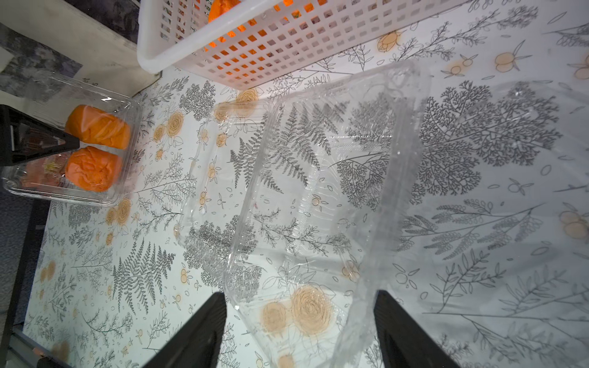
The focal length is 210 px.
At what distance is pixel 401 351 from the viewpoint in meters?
0.07

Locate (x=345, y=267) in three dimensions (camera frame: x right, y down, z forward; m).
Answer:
(0.043, 0.069, 0.185)

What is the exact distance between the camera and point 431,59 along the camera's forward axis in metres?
0.18

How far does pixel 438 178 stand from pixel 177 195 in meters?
0.32

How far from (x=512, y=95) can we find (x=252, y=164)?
0.24 m

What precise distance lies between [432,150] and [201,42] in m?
0.20

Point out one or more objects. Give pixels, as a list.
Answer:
- loaded container [95, 197]

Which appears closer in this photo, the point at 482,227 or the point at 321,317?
the point at 482,227

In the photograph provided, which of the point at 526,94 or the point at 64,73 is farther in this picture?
the point at 64,73

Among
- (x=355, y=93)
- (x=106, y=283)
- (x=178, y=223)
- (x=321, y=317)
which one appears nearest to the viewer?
(x=321, y=317)

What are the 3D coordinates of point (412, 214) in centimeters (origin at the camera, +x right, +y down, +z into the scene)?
(9.5, 2.2, 16.9)

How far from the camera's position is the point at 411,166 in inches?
6.89

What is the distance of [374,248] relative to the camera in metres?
0.18

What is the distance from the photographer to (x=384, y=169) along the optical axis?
18.4 centimetres

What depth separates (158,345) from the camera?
27.0 cm

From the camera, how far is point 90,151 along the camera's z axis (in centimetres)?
32.2

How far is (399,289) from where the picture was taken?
6.46 inches

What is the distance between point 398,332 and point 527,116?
0.579 ft
